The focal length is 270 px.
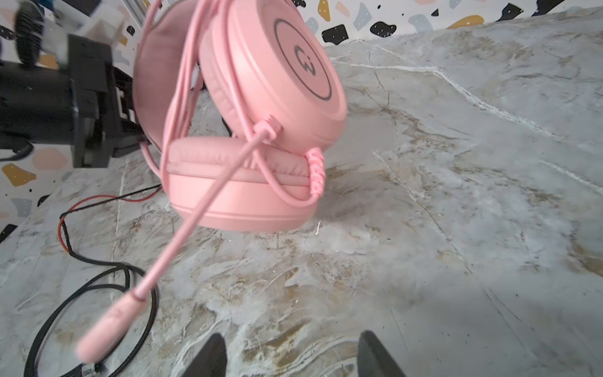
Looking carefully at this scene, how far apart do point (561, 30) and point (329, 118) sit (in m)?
0.425

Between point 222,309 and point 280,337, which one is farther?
point 222,309

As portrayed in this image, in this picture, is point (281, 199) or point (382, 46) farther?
point (382, 46)

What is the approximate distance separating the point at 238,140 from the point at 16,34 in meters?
0.212

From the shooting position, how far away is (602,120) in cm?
27.1

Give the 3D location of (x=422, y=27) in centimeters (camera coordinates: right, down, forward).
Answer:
(22.1, -27.8, 50.7)

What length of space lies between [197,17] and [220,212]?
0.380 feet

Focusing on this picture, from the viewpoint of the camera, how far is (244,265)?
0.964 ft

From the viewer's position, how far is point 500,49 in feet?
1.266

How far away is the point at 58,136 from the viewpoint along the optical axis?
0.672 feet

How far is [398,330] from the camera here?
0.212 meters

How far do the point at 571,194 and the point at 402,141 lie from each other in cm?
15.6

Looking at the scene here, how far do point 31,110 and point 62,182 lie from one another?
0.591 metres

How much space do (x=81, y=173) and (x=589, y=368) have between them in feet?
2.581

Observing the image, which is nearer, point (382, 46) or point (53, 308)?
point (53, 308)

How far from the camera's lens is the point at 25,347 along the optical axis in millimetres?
318

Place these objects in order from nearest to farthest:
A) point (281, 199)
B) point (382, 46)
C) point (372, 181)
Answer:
point (281, 199) < point (372, 181) < point (382, 46)

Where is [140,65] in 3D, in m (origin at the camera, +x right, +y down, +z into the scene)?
(-0.145, -0.103, 0.238)

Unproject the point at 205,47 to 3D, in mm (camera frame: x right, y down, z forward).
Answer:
(-53, -72, 146)

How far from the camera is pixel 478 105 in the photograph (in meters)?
0.332

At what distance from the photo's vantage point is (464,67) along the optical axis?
0.385 meters

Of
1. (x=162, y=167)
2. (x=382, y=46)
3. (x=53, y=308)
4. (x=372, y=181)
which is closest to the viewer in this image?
(x=162, y=167)

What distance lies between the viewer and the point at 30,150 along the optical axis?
0.202 metres
